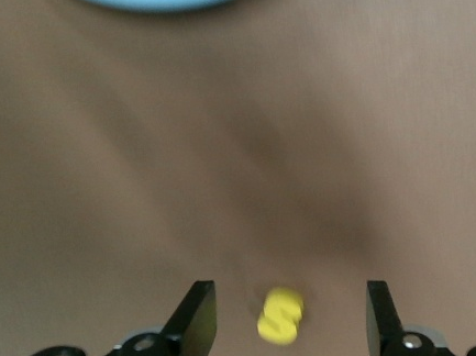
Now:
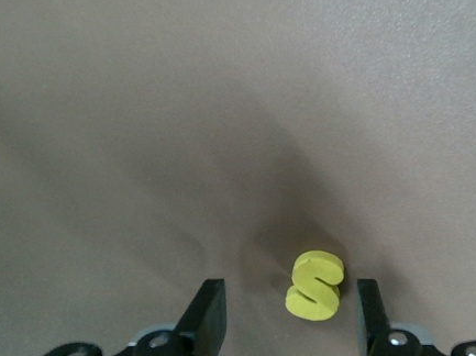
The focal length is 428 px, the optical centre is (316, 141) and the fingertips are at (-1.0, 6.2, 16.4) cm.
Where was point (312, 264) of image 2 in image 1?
[279, 298]
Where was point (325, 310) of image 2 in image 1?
[287, 337]
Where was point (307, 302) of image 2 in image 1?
[273, 329]
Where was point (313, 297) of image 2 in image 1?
[278, 325]
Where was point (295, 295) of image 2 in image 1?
[264, 322]
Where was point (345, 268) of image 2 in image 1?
[304, 304]
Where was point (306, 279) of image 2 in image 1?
[273, 310]
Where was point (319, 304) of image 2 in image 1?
[282, 332]
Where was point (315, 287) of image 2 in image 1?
[280, 317]
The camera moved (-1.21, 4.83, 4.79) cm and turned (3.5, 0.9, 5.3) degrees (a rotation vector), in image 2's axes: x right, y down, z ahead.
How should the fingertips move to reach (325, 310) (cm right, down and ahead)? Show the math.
Same point in image 1: (287, 337)
Lens distortion: small
Corrected for the turn = (287, 337) rotated by (-3.5, -0.9, -5.3) degrees = (299, 372)
Parallax in y = 372 - 310 = 62 px
Pixels from centre = 372 - 141 = 231 px
Depth = (focal length * move down - pixels from centre * move ahead) / parallax = (428 * 4.83 - 231 * 4.79) / 62 = (2067.24 - 1106.49) / 62 = 960.75 / 62 = 15.5 cm
Right of the camera = (x - centre x) * depth / focal length = (325 - 316) * 15.5 / 428 = 0.3 cm
Down from the camera = (y - centre y) * depth / focal length = (310 - 141) * 15.5 / 428 = 6.1 cm
Offset = (right, down, depth) - fingertips = (0.3, 6.1, 15.5) - (-1.0, 6.2, 16.4) = (1.3, -0.1, -0.9) cm
Between the fingers? yes
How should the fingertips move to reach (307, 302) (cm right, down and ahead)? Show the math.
Same point in image 1: (273, 329)
Lens distortion: small
Corrected for the turn = (273, 329) rotated by (-3.5, -0.9, -5.3) degrees = (284, 365)
Parallax in y = 365 - 302 = 63 px
Pixels from centre = 365 - 141 = 224 px
Depth = (focal length * move down - pixels from centre * move ahead) / parallax = (428 * 4.83 - 224 * 4.79) / 63 = (2067.24 - 1072.96) / 63 = 994.28 / 63 = 15.8 cm
Right of the camera = (x - centre x) * depth / focal length = (307 - 316) * 15.8 / 428 = -0.3 cm
Down from the camera = (y - centre y) * depth / focal length = (302 - 141) * 15.8 / 428 = 5.9 cm
Offset = (right, down, depth) - fingertips = (-0.3, 5.9, 15.8) - (-1.0, 6.2, 16.4) = (0.7, -0.3, -0.6) cm
Between the fingers? yes
